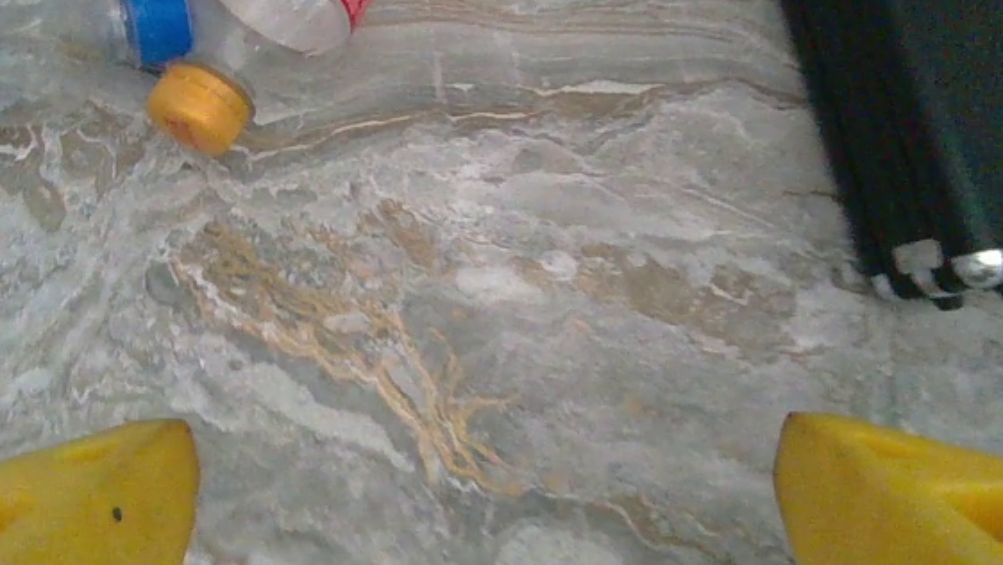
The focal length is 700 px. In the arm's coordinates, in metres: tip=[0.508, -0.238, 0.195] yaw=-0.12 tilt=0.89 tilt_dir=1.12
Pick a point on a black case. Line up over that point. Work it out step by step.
Black case: pixel (921, 92)
Where the gripper would land: (300, 465)
Gap right in the picture ≈ 0.265 m
Gap up in the picture ≈ 0.165 m
Picture right, in the arm's axes = (cos(yaw), sin(yaw)) = (cos(-0.12), sin(-0.12)) = (0.993, -0.120)
Picture up, in the arm's axes = (-sin(yaw), cos(yaw)) = (0.120, 0.993)
Move = gap right × picture right + gap up × picture up = 0.265 × (0.993, -0.120) + 0.165 × (0.120, 0.993) = (0.283, 0.132) m
Target = tip + move = (0.508, -0.238) + (0.283, 0.132) = (0.791, -0.106) m
Length of the move = √(0.283² + 0.132²) = 0.312 m
Already lined up (within 0.02 m)? 0.312 ≥ 0.02, so no
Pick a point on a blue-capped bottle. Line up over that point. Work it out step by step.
Blue-capped bottle: pixel (154, 18)
Where the gripper would land: (300, 465)
Gap right in the picture ≈ -0.066 m
Gap up in the picture ≈ 0.137 m
Picture right, in the arm's axes = (cos(yaw), sin(yaw)) = (cos(-0.12), sin(-0.12)) = (0.993, -0.120)
Picture up, in the arm's axes = (-sin(yaw), cos(yaw)) = (0.120, 0.993)
Move = gap right × picture right + gap up × picture up = -0.066 × (0.993, -0.120) + 0.137 × (0.120, 0.993) = (-0.049, 0.144) m
Target = tip + move = (0.508, -0.238) + (-0.049, 0.144) = (0.459, -0.094) m
Length of the move = √((-0.049)² + 0.144²) = 0.152 m
Already lined up (within 0.02 m)? 0.152 ≥ 0.02, so no
